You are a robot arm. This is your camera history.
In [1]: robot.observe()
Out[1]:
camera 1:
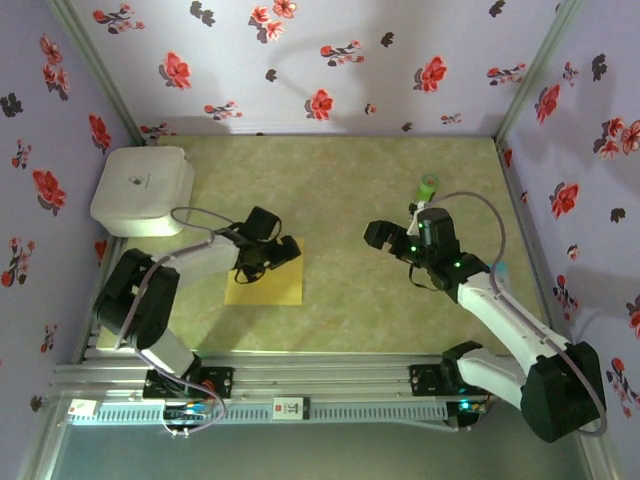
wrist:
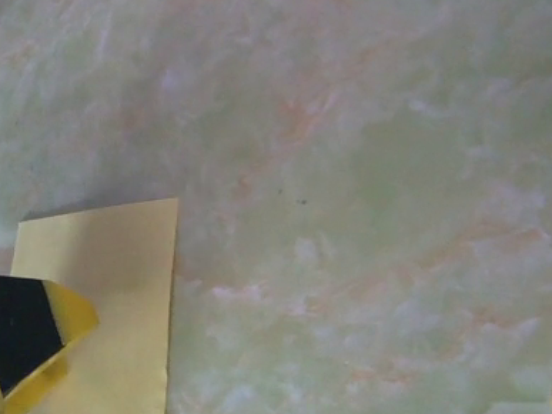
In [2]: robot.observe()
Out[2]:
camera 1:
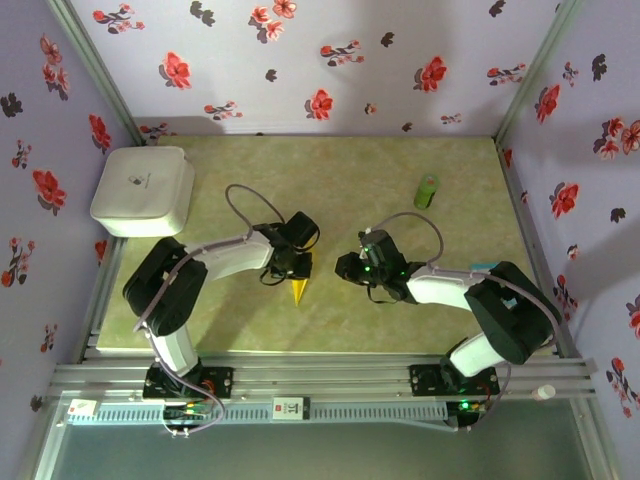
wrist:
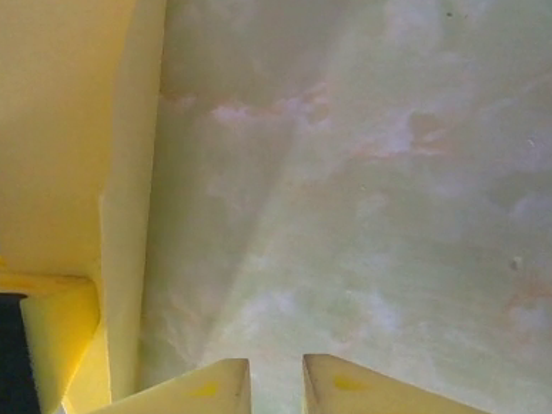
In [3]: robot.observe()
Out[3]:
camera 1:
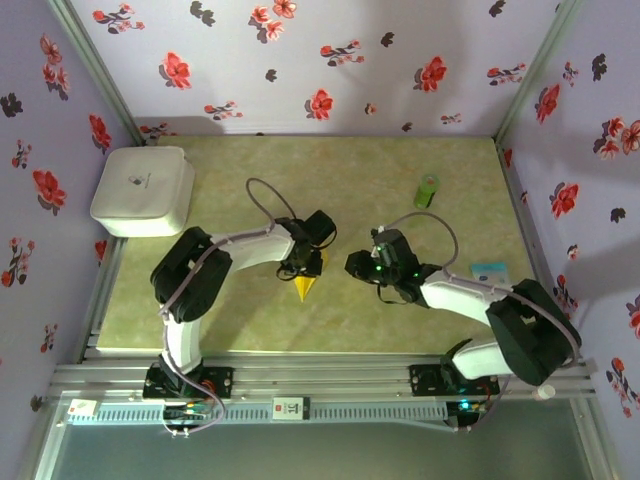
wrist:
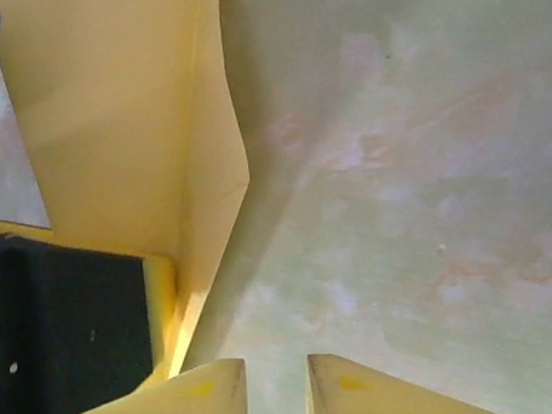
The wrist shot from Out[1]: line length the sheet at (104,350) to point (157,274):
2.6 inches
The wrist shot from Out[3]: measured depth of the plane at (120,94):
7.7 inches
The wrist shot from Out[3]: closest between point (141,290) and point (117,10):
point (141,290)
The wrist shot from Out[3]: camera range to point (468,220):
5.2 inches
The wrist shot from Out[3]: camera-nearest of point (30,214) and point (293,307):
point (293,307)
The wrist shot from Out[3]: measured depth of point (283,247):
6.7 inches
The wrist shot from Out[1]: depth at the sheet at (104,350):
14.3 inches
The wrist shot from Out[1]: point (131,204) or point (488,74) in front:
point (488,74)
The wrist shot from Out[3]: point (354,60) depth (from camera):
6.0 inches
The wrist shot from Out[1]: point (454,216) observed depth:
9.2 inches
